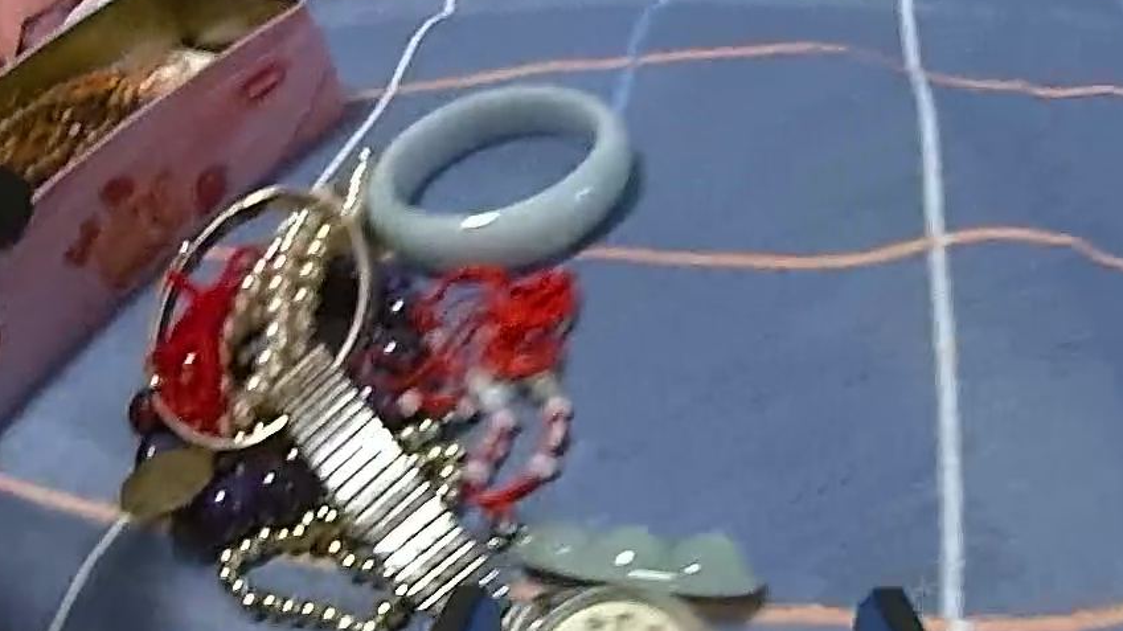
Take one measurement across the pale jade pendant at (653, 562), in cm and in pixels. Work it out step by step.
Real size ≈ 4.4 cm
Edge pixels: (512, 549), (756, 573)
Size in pixels = √((756 − 512)² + (573 − 549)²) = 245 px
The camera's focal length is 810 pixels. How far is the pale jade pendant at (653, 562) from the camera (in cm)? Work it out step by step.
Depth = focal length × real size ÷ size in pixels = 810 × 4.4 ÷ 245 = 14.5 cm
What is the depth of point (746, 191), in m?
0.204
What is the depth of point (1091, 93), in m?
0.218
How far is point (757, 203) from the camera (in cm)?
20.1
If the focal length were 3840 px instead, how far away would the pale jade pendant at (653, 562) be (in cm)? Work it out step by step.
Depth = focal length × real size ÷ size in pixels = 3840 × 4.4 ÷ 245 = 69.0 cm
